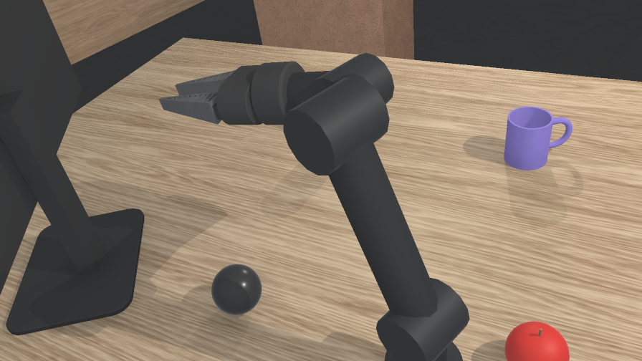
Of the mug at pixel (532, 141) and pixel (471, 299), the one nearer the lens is pixel (471, 299).
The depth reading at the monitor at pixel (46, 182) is 69 cm.
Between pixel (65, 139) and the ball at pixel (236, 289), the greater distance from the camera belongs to pixel (65, 139).
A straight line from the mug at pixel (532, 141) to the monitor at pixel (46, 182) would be 68 cm long.
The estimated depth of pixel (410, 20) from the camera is 240 cm.
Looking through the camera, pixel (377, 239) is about 49 cm away.
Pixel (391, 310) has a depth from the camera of 53 cm.
